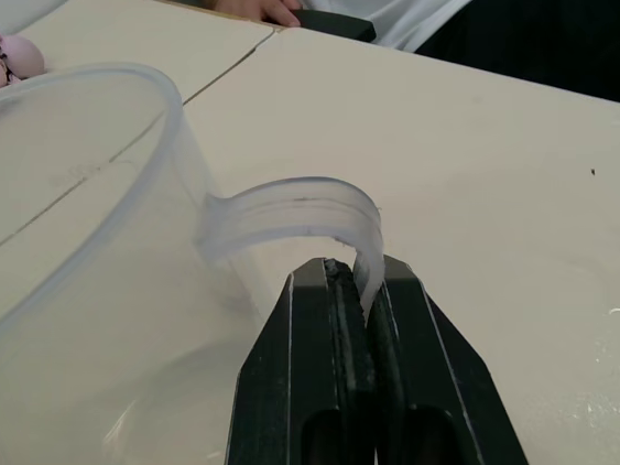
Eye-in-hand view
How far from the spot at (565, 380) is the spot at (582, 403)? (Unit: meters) It comes to 0.008 m.
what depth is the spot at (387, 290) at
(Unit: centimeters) That's 7.0 cm.
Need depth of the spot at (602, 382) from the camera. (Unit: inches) Approximately 5.2 in.
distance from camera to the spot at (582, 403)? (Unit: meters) 0.129 m or so.
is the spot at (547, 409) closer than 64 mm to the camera no
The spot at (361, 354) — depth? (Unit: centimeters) Estimated at 6.3 cm.
